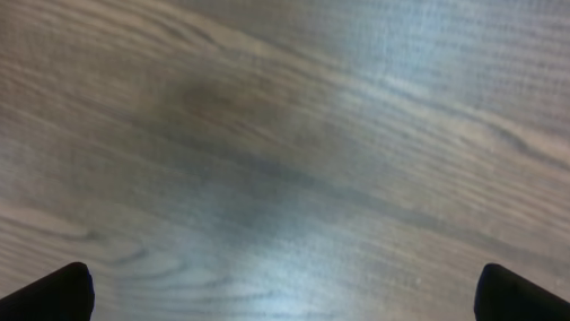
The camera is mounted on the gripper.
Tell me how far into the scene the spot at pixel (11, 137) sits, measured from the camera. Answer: about 24.1 cm
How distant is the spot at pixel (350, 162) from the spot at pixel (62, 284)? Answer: about 17.9 cm
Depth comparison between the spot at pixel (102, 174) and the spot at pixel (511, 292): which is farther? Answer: the spot at pixel (102, 174)
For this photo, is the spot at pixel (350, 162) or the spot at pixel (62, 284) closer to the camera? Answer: the spot at pixel (62, 284)
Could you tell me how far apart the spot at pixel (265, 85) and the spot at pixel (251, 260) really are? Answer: about 12.0 cm
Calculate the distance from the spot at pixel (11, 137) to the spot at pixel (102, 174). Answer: about 6.6 cm
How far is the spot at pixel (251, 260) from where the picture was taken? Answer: about 25.5 cm
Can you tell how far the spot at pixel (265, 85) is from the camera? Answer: about 22.3 cm
